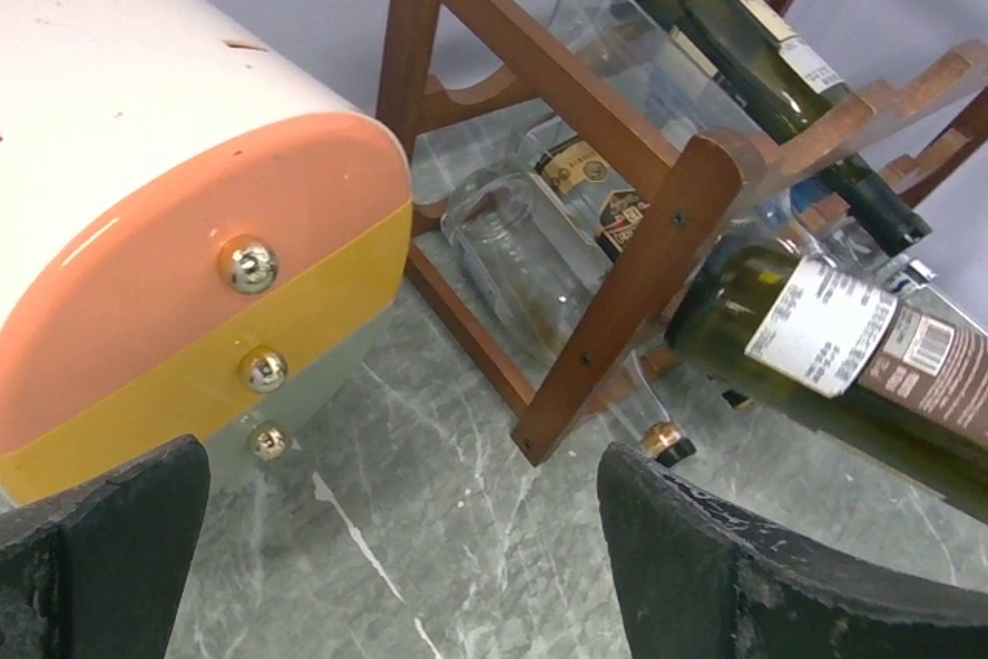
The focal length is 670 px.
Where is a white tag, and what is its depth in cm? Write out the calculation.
Pixel: (817, 338)
Edges: (795, 379), (848, 276)
Apparent size = sqrt((848 - 795)^2 + (379 - 276)^2) = 116 px
Physical size: about 5.3 cm
Distance from the camera = focal length * physical size / apparent size = 670 * 5.3 / 116 = 30.6 cm
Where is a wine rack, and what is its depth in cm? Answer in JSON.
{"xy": [704, 181], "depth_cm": 26.0}
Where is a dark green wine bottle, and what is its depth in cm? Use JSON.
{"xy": [772, 73], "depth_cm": 45.4}
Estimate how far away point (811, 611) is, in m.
0.066
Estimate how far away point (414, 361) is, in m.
0.498
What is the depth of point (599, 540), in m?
0.447
